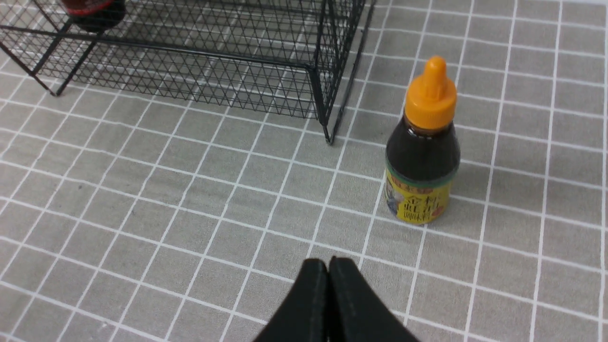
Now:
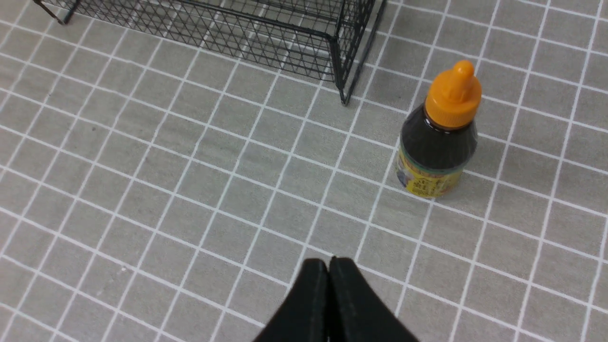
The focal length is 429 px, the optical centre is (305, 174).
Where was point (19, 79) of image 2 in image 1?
[8, 147]
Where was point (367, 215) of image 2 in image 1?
[360, 248]
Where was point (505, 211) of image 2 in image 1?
[499, 232]
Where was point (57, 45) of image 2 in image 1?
[48, 114]
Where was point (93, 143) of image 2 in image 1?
[79, 201]
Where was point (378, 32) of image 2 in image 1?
[356, 79]
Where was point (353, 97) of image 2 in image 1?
[337, 137]
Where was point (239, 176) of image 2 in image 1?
[228, 220]
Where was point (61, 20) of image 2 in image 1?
[54, 92]
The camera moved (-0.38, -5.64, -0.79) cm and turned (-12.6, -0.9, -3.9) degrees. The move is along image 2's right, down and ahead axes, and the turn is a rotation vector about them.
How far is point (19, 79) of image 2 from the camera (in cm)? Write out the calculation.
In image 1: (8, 147)
Lens distortion: small
Corrected for the turn = (8, 147) rotated by (12.6, 0.9, 3.9) degrees = (11, 29)
Disparity in y = 29 - 79 = -50 px
Pixels from centre = 29 - 174 = -145 px
Depth = (focal length · move down - pixels from centre · move ahead) / disparity = (429 · (-5.64) - (-145) · (-0.79)) / (-50) = (-2419.56 - 114.55) / (-50) = -2534.11 / (-50) = 50.7 cm
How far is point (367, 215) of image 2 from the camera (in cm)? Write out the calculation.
In image 1: (360, 248)
Lens distortion: small
Corrected for the turn = (360, 248) rotated by (12.6, 0.9, 3.9) degrees = (364, 157)
Disparity in y = 157 - 215 = -58 px
Pixels from centre = 157 - 174 = -17 px
Depth = (focal length · move down - pixels from centre · move ahead) / disparity = (429 · (-5.64) - (-17) · (-0.79)) / (-58) = (-2419.56 - 13.43) / (-58) = -2432.99 / (-58) = 41.9 cm
